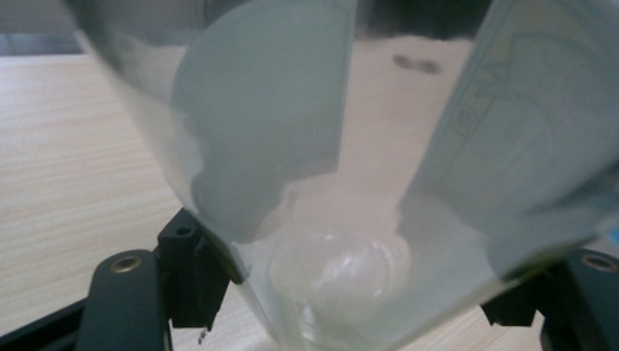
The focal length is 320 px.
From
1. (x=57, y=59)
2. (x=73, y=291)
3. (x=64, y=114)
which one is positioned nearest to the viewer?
(x=73, y=291)

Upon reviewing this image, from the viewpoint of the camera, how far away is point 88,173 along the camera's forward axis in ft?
0.748

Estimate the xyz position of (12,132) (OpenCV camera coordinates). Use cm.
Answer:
(-22.8, -3.3, 24.2)

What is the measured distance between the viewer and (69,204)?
20.8 centimetres

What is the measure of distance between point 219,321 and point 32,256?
11.4 cm

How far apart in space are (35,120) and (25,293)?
15.6 centimetres

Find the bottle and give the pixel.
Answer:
(327, 182)

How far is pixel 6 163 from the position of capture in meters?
0.221

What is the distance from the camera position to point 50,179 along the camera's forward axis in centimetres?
21.8

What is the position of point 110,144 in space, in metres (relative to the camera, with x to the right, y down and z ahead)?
(-0.160, -0.025, 0.252)

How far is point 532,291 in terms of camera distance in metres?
0.072

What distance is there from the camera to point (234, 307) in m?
0.182

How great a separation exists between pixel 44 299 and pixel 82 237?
38 millimetres

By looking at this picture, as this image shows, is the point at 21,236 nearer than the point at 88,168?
Yes

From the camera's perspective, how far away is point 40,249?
0.183 meters

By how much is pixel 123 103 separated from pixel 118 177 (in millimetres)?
95

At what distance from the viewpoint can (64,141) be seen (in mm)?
245

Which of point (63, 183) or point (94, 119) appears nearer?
point (63, 183)
